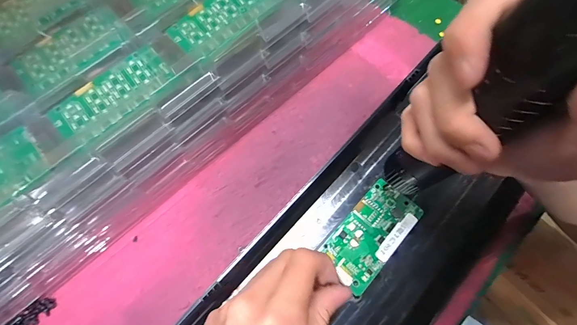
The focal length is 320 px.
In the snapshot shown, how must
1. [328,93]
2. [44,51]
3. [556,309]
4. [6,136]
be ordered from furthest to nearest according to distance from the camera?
[556,309] → [328,93] → [44,51] → [6,136]

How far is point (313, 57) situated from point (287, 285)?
0.240 metres

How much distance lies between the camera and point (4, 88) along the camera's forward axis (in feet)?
0.840

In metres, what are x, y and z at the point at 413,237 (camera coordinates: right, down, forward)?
(0.109, 0.066, 0.281)

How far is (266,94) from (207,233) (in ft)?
0.477

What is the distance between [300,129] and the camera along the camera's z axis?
1.082 feet

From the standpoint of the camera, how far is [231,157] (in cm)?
32.0

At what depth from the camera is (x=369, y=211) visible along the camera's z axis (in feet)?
0.936

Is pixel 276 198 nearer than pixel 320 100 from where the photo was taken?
Yes

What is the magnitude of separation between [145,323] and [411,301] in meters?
0.221

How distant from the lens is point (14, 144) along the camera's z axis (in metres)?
0.232

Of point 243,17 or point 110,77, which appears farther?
point 243,17

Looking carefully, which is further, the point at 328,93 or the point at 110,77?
the point at 328,93

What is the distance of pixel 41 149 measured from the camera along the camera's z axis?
0.773 ft

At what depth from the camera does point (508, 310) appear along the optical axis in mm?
838

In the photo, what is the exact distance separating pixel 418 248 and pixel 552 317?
660mm

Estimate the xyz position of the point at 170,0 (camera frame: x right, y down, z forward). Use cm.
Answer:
(-10.9, -15.0, 29.8)

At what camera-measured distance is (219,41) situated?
0.903 feet

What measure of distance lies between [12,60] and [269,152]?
0.754ft

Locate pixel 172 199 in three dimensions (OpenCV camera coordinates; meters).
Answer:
(-0.109, 0.035, 0.305)

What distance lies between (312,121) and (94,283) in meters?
0.247

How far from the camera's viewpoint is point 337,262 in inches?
10.55

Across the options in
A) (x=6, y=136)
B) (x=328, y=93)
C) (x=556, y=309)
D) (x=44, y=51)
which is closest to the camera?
(x=6, y=136)
